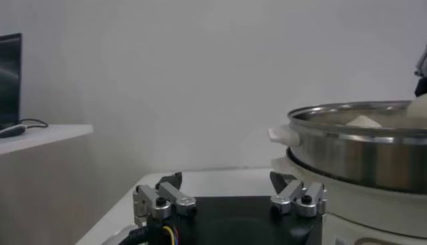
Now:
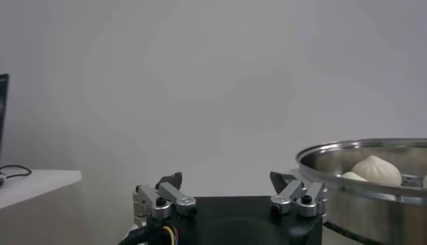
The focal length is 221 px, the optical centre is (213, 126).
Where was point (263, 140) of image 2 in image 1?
[263, 105]
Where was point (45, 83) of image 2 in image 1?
[55, 45]
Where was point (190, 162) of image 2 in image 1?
[192, 125]
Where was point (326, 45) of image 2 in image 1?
[331, 11]
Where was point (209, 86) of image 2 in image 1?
[212, 51]
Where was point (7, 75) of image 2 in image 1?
[20, 34]
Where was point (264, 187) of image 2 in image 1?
[261, 150]
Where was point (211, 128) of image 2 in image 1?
[213, 93]
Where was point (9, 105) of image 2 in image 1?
[22, 66]
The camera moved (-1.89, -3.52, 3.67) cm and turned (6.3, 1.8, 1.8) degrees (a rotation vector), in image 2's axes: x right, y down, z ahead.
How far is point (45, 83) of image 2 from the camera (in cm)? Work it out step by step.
Same point in image 1: (55, 45)
Lens distortion: small
With the camera's turn undone = (55, 45) rotated by (-6.3, -1.8, -1.8) degrees = (48, 75)
Disparity in y = 75 − 83 = -8 px, too small to triangulate
Depth ≈ 73.3 cm
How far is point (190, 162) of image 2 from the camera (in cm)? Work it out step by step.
Same point in image 1: (192, 125)
Lens distortion: small
With the camera's turn undone = (192, 125) rotated by (-6.3, -1.8, -1.8) degrees = (185, 150)
Disparity in y = 150 − 162 = -12 px
Pixels from centre = 150 − 126 = 24 px
Depth = (focal length × move down − pixels from centre × move ahead) ÷ disparity = (221 × (-3.52) − 24 × 3.67) ÷ (-12) = (-777.92 − 88.08) ÷ (-12) = -866 ÷ (-12) = 72.2 cm
